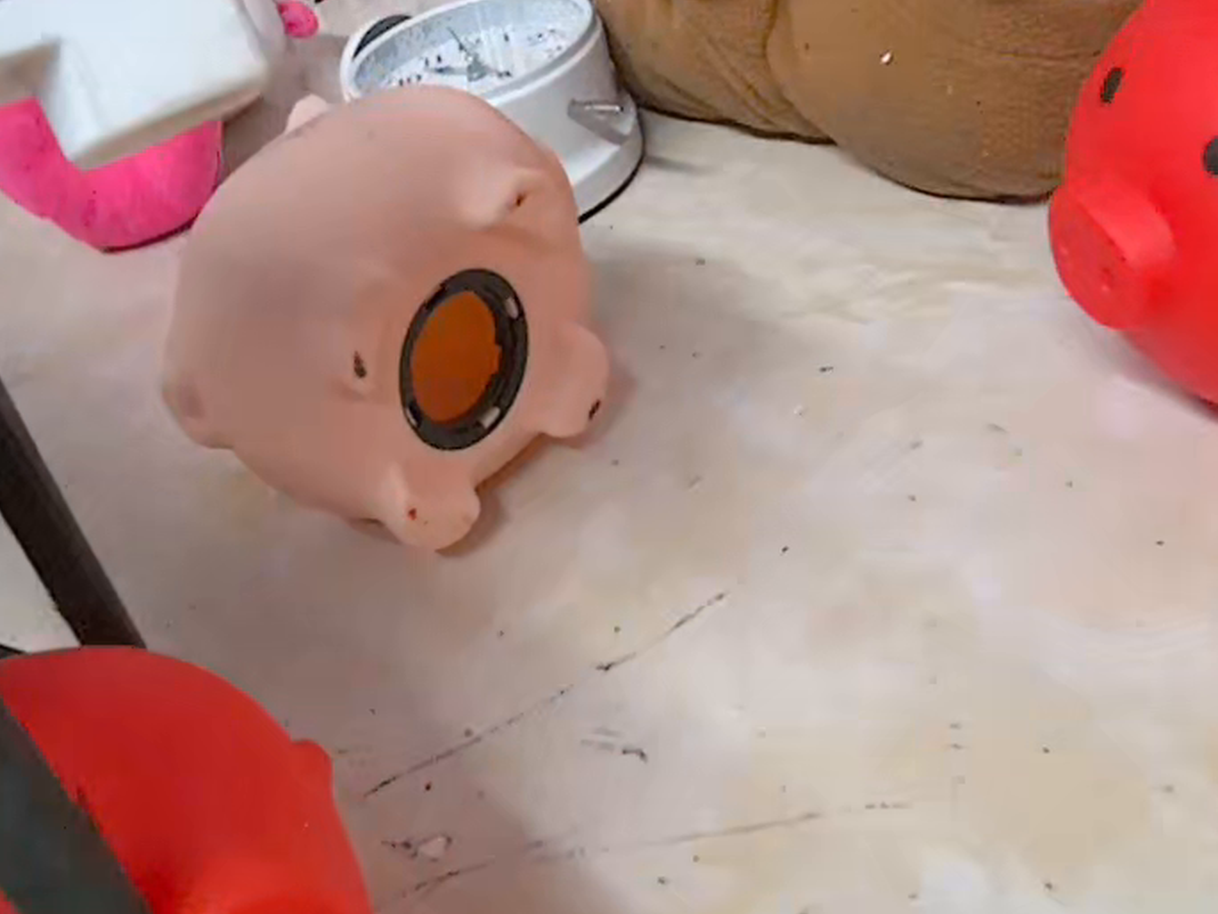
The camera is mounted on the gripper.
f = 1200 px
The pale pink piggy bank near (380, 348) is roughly 11 cm across.
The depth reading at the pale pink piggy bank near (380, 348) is 28 cm.
